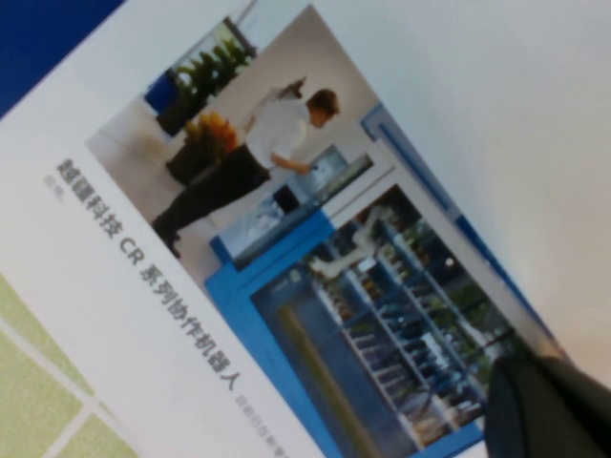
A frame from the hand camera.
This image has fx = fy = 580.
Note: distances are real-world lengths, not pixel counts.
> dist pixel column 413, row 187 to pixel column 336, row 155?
Looks like 1.7 centimeters.
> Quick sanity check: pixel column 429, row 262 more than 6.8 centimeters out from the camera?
yes
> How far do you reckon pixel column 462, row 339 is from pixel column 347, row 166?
Straight line: 4.3 centimeters.
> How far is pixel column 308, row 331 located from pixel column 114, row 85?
Close to 6.7 centimeters.
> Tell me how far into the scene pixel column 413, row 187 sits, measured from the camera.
The camera is 11.8 centimeters from pixel column 413, row 187.
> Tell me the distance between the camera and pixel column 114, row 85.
12.4 centimeters from the camera.
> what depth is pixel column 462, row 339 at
That's 12.1 centimeters.
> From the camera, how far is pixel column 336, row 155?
The camera is 11.9 centimeters from pixel column 336, row 155.
